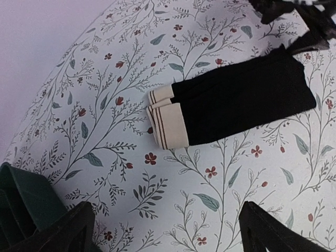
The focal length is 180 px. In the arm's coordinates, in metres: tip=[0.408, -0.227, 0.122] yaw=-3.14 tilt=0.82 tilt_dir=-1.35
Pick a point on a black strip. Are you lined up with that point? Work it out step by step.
Black strip: pixel (247, 102)
Spot straight below the gripper: (189, 199)
Gap right in the image ≈ 0.082 m
Gap up in the image ≈ 0.118 m
Image right, in the arm's axes = (cos(yaw), sin(yaw)) = (cos(-3.14), sin(-3.14)) = (-1.000, -0.002)
Image up, in the arm's axes = (-sin(yaw), cos(yaw)) = (0.002, -1.000)
Move = gap right · image right + gap up · image up = 0.082 · (-1.000, -0.002) + 0.118 · (0.002, -1.000) = (-0.082, -0.118) m
New position = tip + move = (0.408, -0.227) + (-0.082, -0.118) = (0.326, -0.345) m
Distance to move = √((-0.082)² + (-0.118)²) = 0.144 m
Lined up (within 0.02 m)? 0.144 ≥ 0.02, so no
